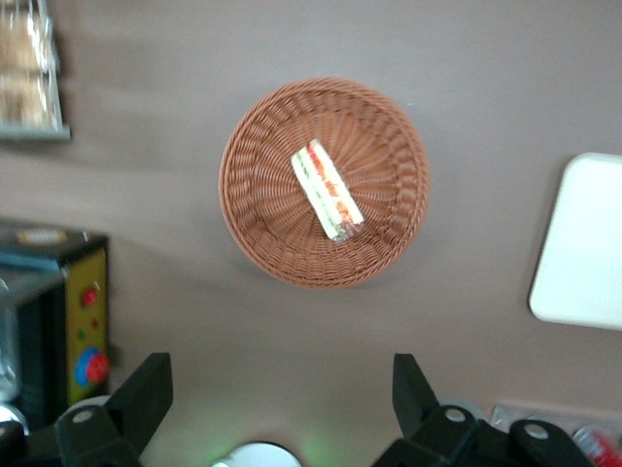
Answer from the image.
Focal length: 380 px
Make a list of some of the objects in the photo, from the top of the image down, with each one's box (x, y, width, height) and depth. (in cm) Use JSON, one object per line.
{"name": "packaged bread", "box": [0, 12, 53, 60], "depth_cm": 50.7}
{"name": "packaged bread", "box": [0, 73, 54, 54], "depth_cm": 52.8}
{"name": "brown wicker basket", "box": [219, 78, 211, 210], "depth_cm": 55.2}
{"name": "white tray", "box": [530, 153, 92, 176], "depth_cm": 59.9}
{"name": "black and yellow machine", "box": [0, 219, 109, 211], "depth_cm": 52.8}

